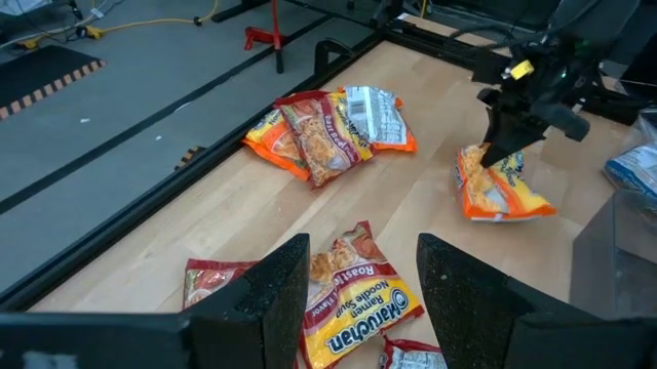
Question: How far are the tips of the gripper jaws from the packet at (361, 297) in mm?
Answer: approximately 219 mm

